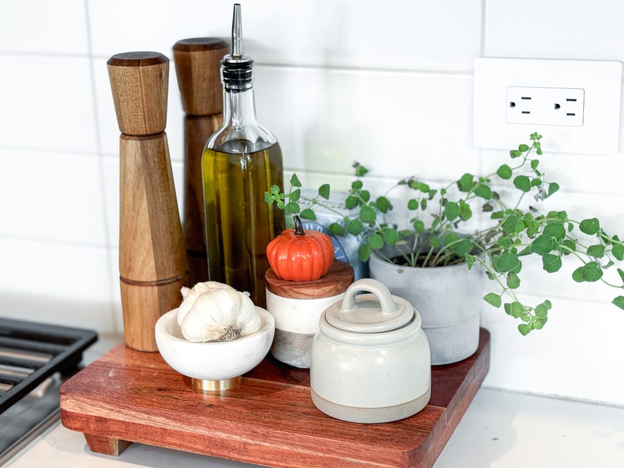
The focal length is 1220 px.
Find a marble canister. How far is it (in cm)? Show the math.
Position in the image: (302, 310)
Endpoints: (276, 358), (334, 260)
Apparent size = sqrt((334 - 276)**2 + (358 - 260)**2) = 114 px
Physical size ~ 8.4 cm
Distance = focal length * physical size / apparent size = 1220 * 8.4 / 114 = 89.9 cm
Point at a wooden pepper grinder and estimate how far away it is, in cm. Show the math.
Position in the image: (147, 197)
Endpoints: (139, 52), (152, 348)
Apparent size = sqrt((152 - 139)**2 + (348 - 52)**2) = 296 px
Physical size ~ 22.6 cm
Distance = focal length * physical size / apparent size = 1220 * 22.6 / 296 = 93.1 cm
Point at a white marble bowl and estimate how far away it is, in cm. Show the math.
Position in the image: (214, 351)
Endpoints: (158, 350), (268, 350)
Apparent size = 268 - 158 = 110 px
Physical size ~ 7.9 cm
Distance = focal length * physical size / apparent size = 1220 * 7.9 / 110 = 87.6 cm
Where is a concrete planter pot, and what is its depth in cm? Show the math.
Position in the image: (439, 304)
Endpoints: (387, 251), (477, 345)
Apparent size = sqrt((477 - 387)**2 + (345 - 251)**2) = 130 px
Physical size ~ 9.7 cm
Distance = focal length * physical size / apparent size = 1220 * 9.7 / 130 = 91.0 cm
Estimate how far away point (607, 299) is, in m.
0.929
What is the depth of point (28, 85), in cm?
105.9
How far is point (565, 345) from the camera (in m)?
0.954
